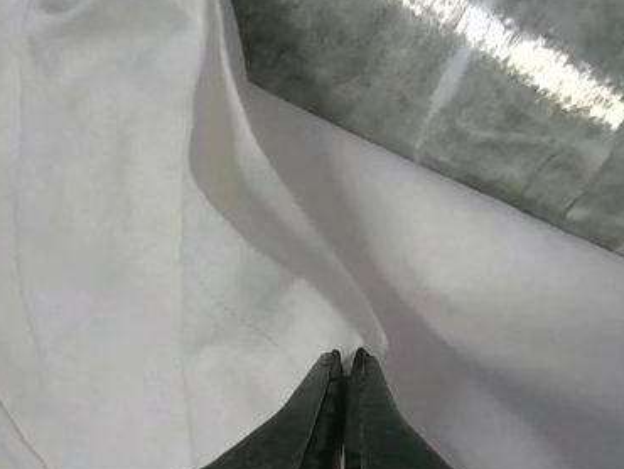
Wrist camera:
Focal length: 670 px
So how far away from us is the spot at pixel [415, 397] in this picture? 16.9 cm
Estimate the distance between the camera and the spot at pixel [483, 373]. 16.0 cm
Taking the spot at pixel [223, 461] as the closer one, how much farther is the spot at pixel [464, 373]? 7.6 cm
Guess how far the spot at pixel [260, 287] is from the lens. 16.8 cm
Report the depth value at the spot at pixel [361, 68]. 17.6 cm
